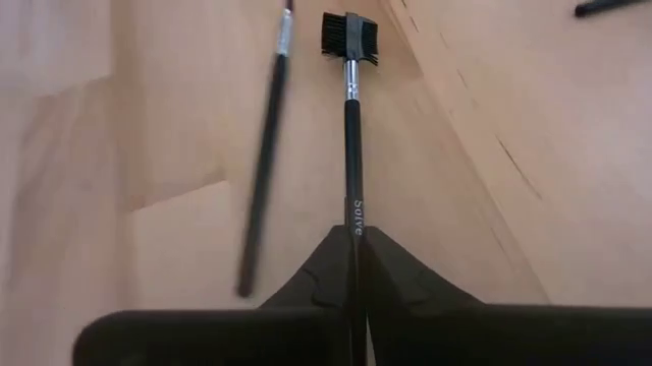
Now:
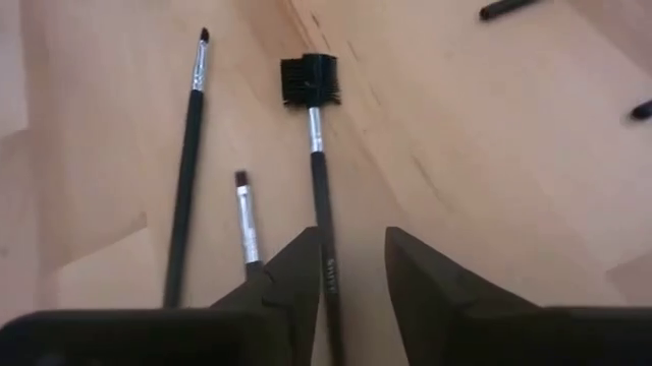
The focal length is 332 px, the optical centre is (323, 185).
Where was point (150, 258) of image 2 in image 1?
[226, 210]
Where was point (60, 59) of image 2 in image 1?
[145, 15]
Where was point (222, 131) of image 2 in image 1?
[304, 97]
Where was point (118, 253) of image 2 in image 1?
[195, 202]
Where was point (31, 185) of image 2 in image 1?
[111, 129]
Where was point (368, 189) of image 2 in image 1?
[452, 167]
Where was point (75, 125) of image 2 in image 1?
[157, 77]
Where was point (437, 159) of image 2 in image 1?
[524, 145]
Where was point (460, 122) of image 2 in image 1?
[550, 113]
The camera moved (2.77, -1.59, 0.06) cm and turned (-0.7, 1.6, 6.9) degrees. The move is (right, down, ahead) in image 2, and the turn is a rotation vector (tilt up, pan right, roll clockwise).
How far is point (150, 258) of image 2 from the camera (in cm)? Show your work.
Match in image 1: (226, 210)
Lens distortion: small
Without the rotation = (226, 210) rotated by (0.7, -1.6, -6.9) degrees = (219, 218)
Shift in x = 219 - 150 = 69 px
Pixels from centre = 219 - 323 = -104 px
Depth = (focal length * move right - pixels from centre * move ahead) / shift = (332 * 2.77 - (-104) * 0.06) / 69 = (919.64 - (-6.24)) / 69 = 925.88 / 69 = 13.4 cm
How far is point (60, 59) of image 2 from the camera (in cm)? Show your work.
Match in image 1: (145, 15)
Lens distortion: small
Without the rotation = (145, 15) rotated by (0.7, -1.6, -6.9) degrees = (112, 31)
Shift in x = 112 - 60 = 52 px
Pixels from centre = 112 - 323 = -211 px
Depth = (focal length * move right - pixels from centre * move ahead) / shift = (332 * 2.77 - (-211) * 0.06) / 52 = (919.64 - (-12.66)) / 52 = 932.3 / 52 = 17.9 cm
